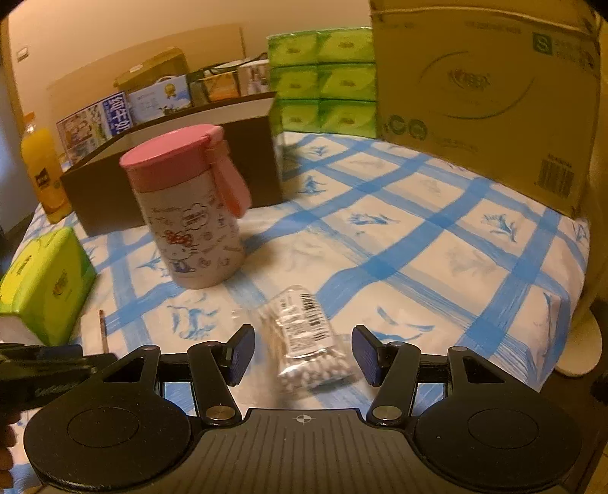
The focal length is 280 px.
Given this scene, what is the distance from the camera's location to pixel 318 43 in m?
0.470

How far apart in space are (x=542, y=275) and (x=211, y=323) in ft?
1.056

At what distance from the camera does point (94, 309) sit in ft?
0.819

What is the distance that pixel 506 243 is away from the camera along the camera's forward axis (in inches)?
10.03

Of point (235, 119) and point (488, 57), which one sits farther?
point (235, 119)

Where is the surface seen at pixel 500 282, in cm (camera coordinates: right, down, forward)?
(18.3, 1.9, 21.7)

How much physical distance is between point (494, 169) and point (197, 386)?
1.539ft

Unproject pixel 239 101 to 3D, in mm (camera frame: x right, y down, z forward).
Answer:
(-125, -309, 476)

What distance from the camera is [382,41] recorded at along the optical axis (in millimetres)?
382

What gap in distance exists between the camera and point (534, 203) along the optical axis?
30.0cm

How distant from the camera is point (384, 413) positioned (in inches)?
2.43

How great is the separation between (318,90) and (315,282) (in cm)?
48.8

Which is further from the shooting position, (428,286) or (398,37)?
(398,37)

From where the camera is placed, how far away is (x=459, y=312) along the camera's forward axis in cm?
20.3

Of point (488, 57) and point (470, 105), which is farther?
point (470, 105)

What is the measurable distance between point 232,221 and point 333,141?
0.364m

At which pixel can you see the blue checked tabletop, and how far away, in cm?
(418, 243), 27.4 cm

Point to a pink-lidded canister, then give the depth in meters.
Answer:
[186, 205], 0.212 meters

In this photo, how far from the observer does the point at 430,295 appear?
0.222m
